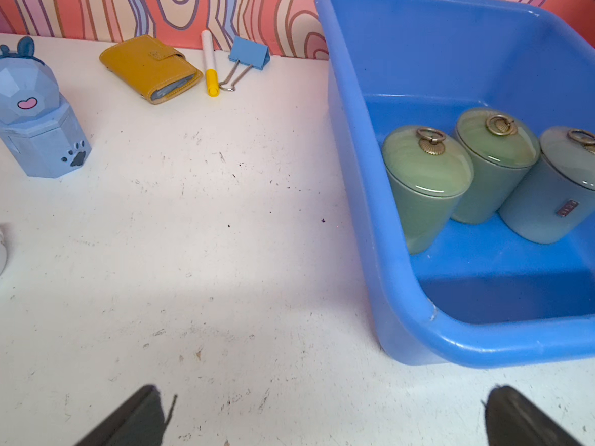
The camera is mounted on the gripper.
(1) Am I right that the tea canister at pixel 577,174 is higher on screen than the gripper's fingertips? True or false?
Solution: True
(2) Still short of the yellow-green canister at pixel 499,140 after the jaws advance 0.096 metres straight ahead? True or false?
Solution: True
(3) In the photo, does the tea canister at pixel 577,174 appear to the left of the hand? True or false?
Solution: False
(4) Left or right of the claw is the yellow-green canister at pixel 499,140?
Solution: Right
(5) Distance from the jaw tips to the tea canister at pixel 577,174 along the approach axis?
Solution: About 22.0 centimetres
